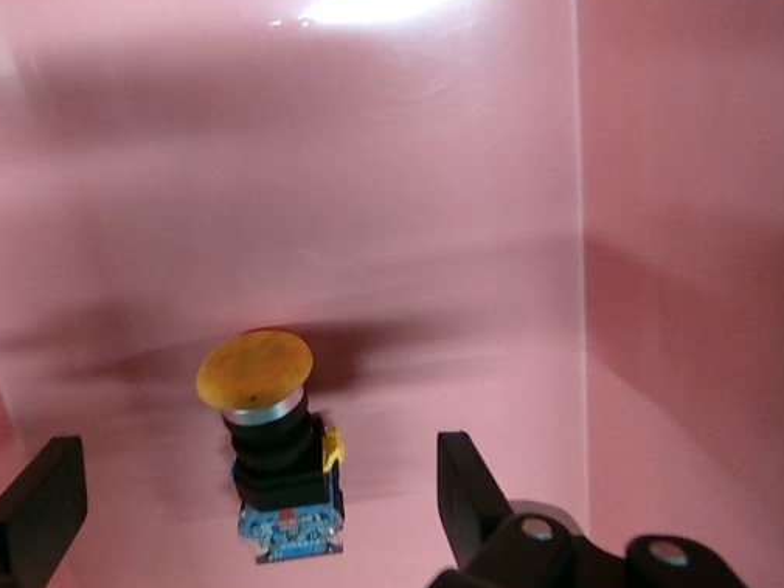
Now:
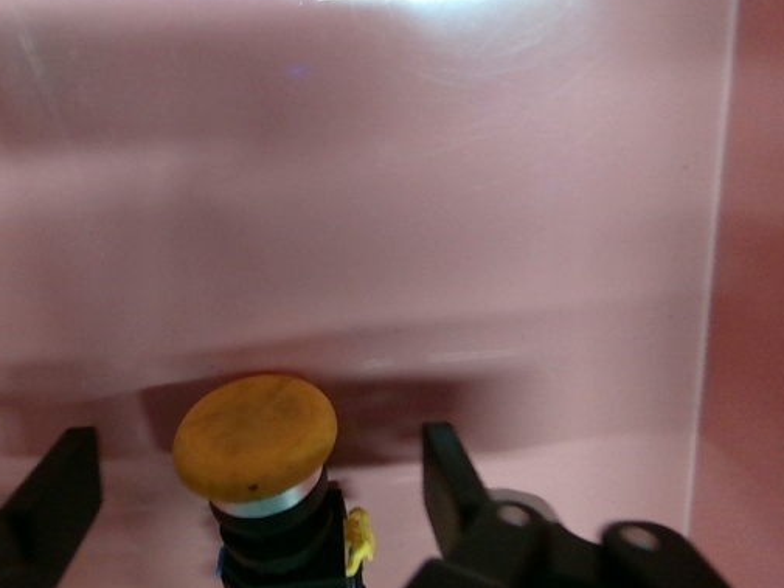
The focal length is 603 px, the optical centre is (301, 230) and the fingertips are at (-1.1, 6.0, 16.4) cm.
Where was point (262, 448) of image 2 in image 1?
[260, 374]
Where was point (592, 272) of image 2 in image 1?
[502, 227]
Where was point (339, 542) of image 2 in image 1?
[318, 450]
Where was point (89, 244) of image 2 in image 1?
[120, 218]
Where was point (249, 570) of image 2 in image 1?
[251, 467]
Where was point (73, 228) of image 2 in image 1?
[108, 207]
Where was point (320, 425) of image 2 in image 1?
[300, 359]
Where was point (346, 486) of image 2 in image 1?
[325, 416]
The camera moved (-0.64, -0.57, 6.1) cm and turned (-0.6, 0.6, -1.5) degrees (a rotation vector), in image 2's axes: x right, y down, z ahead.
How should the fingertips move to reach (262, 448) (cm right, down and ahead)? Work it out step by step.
Match in image 1: (260, 374)
Lens distortion: small
With the camera's turn undone = (260, 374) rotated by (0.6, -0.6, 1.5) degrees = (250, 366)
Shift in y = 366 − 448 = -82 px
Pixels from centre = 366 − 230 = 136 px
Depth = (focal length × move down − pixels from centre × move ahead) ÷ shift = (603 × (-0.57) − 136 × 6.1) ÷ (-82) = (-343.71 − 829.6) ÷ (-82) = -1173.31 ÷ (-82) = 14.3 cm
Right of the camera = (x − centre x) × depth ÷ focal length = (262 − 301) × 14.3 ÷ 603 = -0.9 cm
Down from the camera = (y − centre y) × depth ÷ focal length = (448 − 230) × 14.3 ÷ 603 = 5.2 cm
Offset = (right, down, depth) − fingertips = (-0.9, 5.2, 14.3) − (-1.1, 6.0, 16.4) = (0.2, -0.8, -2.1) cm
Is that point where the fingertips would close? maybe
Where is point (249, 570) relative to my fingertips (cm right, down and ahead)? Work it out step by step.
Match in image 1: (251, 467)
Lens distortion: small
With the camera's turn undone = (251, 467) rotated by (0.6, -0.6, 1.5) degrees = (239, 459)
Shift in y = 459 − 570 = -111 px
Pixels from centre = 459 − 230 = 229 px
Depth = (focal length × move down − pixels from centre × move ahead) ÷ shift = (603 × (-0.57) − 229 × 6.1) ÷ (-111) = (-343.71 − 1396.9) ÷ (-111) = -1740.61 ÷ (-111) = 15.7 cm
Right of the camera = (x − centre x) × depth ÷ focal length = (249 − 301) × 15.7 ÷ 603 = -1.4 cm
Down from the camera = (y − centre y) × depth ÷ focal length = (570 − 230) × 15.7 ÷ 603 = 8.9 cm
Offset = (right, down, depth) − fingertips = (-1.4, 8.9, 15.7) − (-1.1, 6.0, 16.4) = (-0.3, 2.9, -0.7) cm
Is that point where the fingertips would close? no
